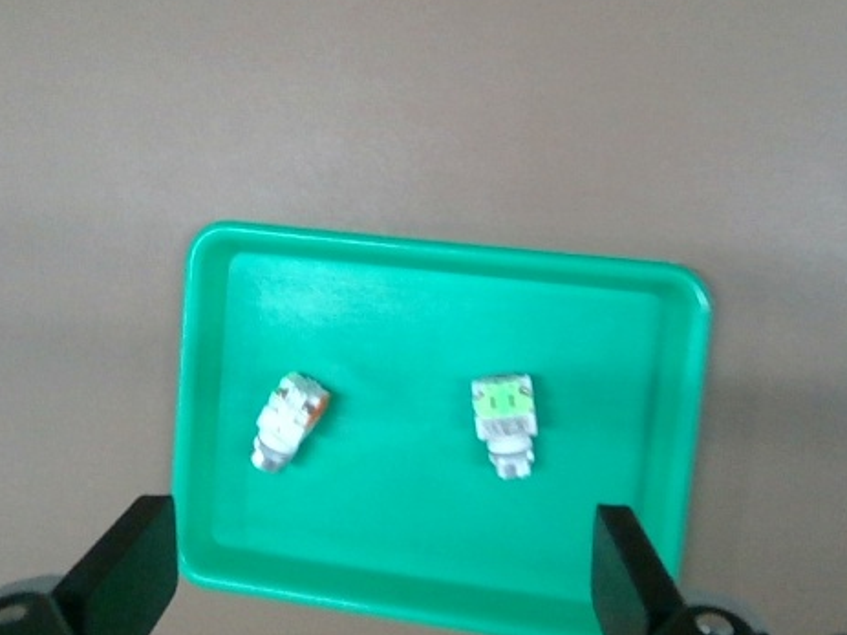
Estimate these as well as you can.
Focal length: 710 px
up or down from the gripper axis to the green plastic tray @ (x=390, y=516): down
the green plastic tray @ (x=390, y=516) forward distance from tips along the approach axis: 31.3 centimeters
